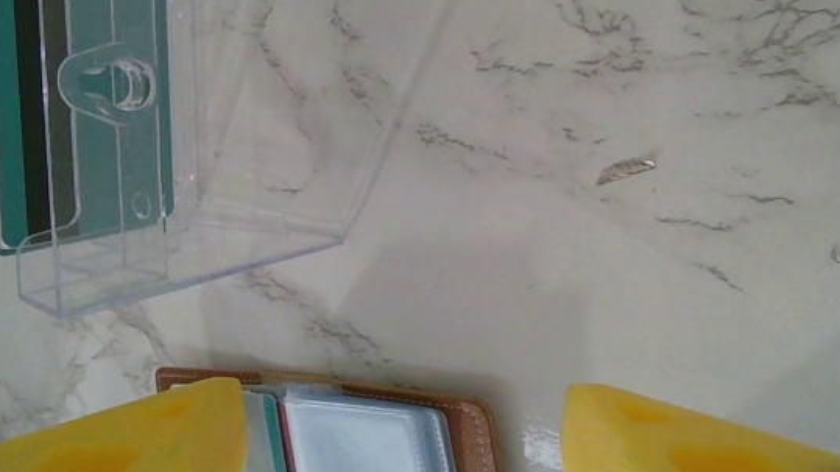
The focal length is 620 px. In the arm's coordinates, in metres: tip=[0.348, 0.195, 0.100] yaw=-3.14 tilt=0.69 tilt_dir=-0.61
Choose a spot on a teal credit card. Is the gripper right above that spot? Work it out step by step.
Teal credit card: at (52, 154)
Where the gripper would land: (587, 294)
Error right in the picture ≈ -0.123 m
Error up in the picture ≈ 0.037 m
Picture right, in the arm's axes = (cos(yaw), sin(yaw)) = (cos(-3.14), sin(-3.14)) = (-1.000, -0.002)
Picture up, in the arm's axes = (-sin(yaw), cos(yaw)) = (0.002, -1.000)
Move = error right × picture right + error up × picture up = -0.123 × (-1.000, -0.002) + 0.037 × (0.002, -1.000) = (0.123, -0.037) m
Target = tip + move = (0.348, 0.195) + (0.123, -0.037) = (0.471, 0.158) m
Length of the move = √(0.123² + (-0.037)²) = 0.128 m
Lined up (within 0.02 m)? 0.128 ≥ 0.02, so no
